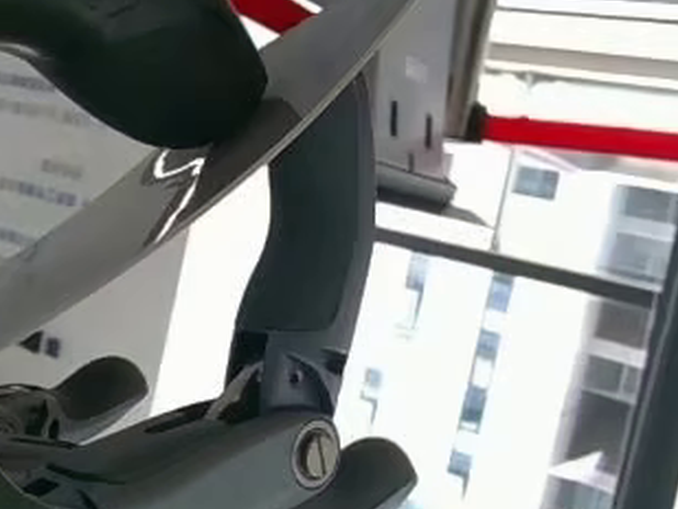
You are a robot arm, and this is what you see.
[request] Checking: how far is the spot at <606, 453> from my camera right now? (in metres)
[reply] The depth is 3.70 m.
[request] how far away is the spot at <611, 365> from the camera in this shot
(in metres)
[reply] The camera is 3.69 m from the spot at <611, 365>.
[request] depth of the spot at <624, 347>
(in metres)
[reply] Its depth is about 3.67 m.
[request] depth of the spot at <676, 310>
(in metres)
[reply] About 3.34 m from the camera.
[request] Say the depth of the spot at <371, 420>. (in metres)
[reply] I'd estimate 4.15 m.
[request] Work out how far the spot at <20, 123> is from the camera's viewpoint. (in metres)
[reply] 3.53 m, roughly.
